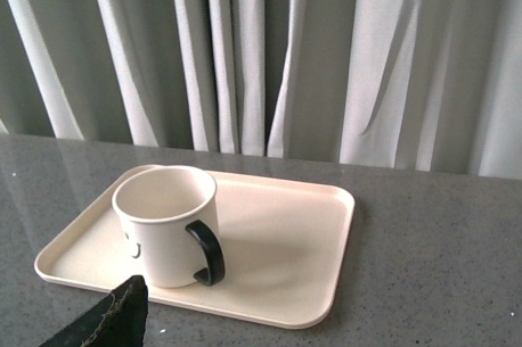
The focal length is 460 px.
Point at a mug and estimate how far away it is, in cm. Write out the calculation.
Position in the image: (165, 207)
Edge pixels: (161, 166), (173, 286)
Size in the image = √((173 - 161)² + (286 - 166)²) = 121 px
Physical size ≈ 11.9 cm
Distance from the camera = focal length · physical size / size in the image = 460 · 11.9 / 121 = 45.2 cm
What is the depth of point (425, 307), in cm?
41.2
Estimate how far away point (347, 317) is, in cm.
40.4
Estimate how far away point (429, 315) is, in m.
0.404
